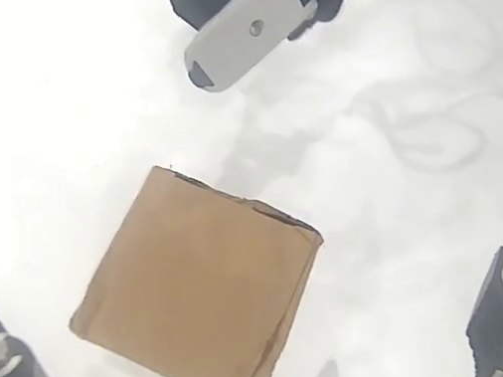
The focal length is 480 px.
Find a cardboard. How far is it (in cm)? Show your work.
Position in the image: (195, 290)
Edge pixels: (111, 241), (290, 326)
Span in pixels = √((290 − 111)² + (326 − 241)²) = 198 px
Real span ≈ 8.4 cm
Depth = focal length × real span / span in pixels = 480 × 8.4 / 198 = 20.4 cm
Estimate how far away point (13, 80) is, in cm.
32.8
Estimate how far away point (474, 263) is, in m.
0.292
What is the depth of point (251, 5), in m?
0.169
